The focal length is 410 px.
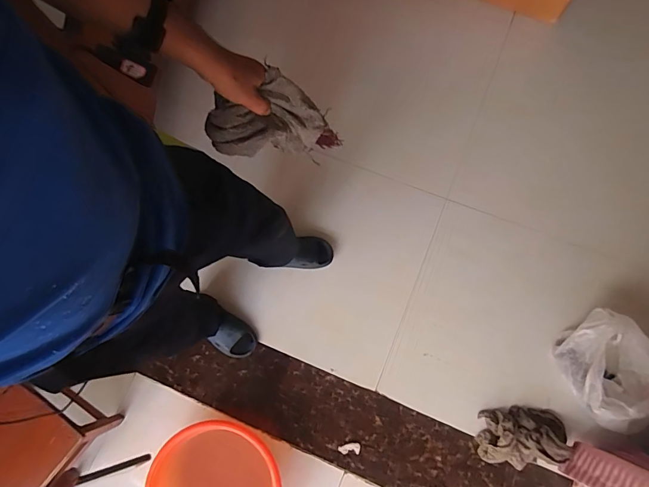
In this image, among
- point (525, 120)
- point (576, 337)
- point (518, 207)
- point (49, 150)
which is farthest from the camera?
point (525, 120)

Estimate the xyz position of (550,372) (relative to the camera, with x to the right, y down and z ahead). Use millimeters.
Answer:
(752, 429, 1350)

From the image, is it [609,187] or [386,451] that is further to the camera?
[609,187]

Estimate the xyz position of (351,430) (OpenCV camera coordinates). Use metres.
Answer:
(0.091, 0.627, 1.361)

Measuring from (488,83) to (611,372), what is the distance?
1235 mm

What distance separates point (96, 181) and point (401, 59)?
1754 mm

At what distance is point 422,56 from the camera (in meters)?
1.820

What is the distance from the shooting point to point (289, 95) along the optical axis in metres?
0.636

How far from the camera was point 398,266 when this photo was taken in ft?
5.002

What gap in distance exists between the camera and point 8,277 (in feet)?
0.981

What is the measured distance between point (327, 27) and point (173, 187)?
61.54 inches

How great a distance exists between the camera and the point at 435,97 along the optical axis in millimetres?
1861

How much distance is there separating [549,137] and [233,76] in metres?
1.600

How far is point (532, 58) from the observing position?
1.710 m

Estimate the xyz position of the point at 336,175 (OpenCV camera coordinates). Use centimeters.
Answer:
(4.5, -26.3, 156.2)

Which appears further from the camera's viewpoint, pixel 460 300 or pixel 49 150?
pixel 460 300

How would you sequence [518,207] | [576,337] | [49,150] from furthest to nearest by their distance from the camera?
1. [518,207]
2. [576,337]
3. [49,150]

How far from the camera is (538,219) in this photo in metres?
1.501

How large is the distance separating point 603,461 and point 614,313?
0.442 m

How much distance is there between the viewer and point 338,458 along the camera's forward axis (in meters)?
1.347

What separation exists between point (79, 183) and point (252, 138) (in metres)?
0.319

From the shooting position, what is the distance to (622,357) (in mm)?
1301

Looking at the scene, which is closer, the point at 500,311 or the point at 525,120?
the point at 500,311
